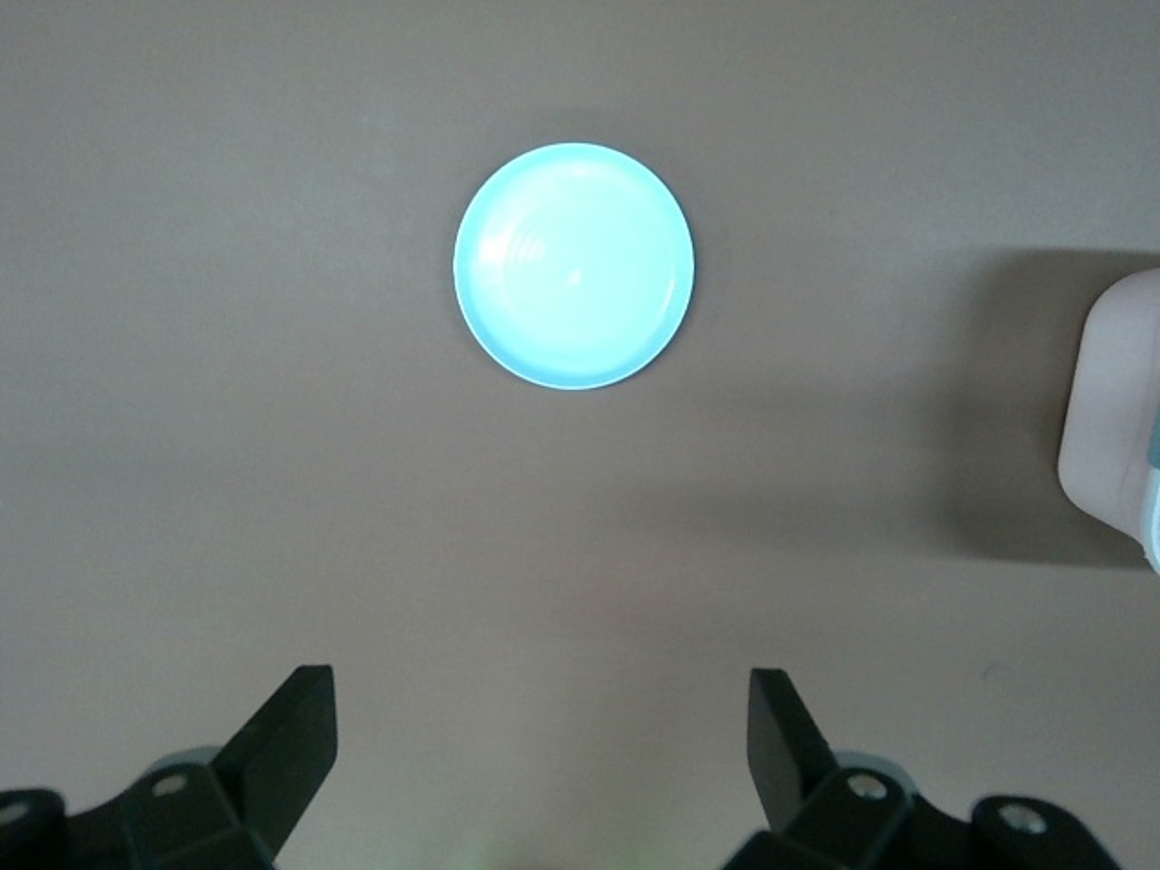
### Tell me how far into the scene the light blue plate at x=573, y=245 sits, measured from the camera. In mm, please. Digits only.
550

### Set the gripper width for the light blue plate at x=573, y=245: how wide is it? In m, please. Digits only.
0.185

